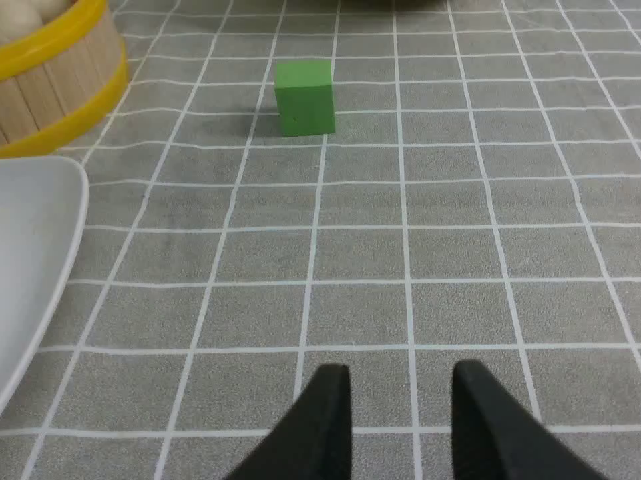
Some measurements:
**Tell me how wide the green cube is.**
3.4 centimeters or so.

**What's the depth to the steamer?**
Somewhere near 34.3 centimeters.

